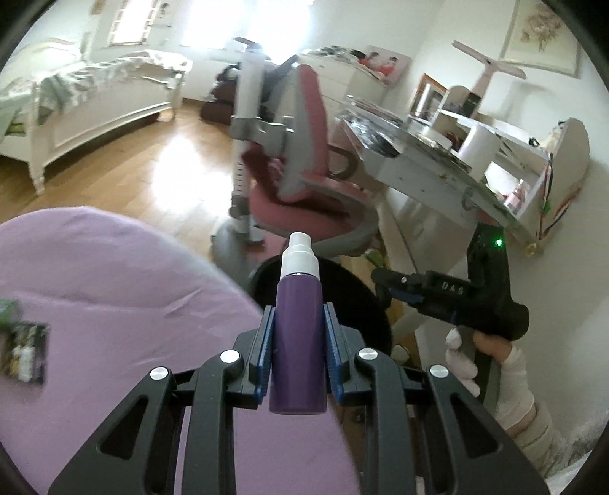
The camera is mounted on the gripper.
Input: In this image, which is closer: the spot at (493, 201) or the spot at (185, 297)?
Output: The spot at (185, 297).
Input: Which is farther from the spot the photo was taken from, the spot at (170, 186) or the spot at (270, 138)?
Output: The spot at (170, 186).
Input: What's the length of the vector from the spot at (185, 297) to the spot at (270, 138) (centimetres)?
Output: Around 53.5cm.
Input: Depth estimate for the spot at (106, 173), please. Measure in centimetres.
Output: Around 110.2cm.
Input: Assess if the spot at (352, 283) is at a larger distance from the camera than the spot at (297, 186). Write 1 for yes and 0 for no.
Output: 0
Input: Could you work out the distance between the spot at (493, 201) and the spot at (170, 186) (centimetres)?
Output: Around 155.1cm.
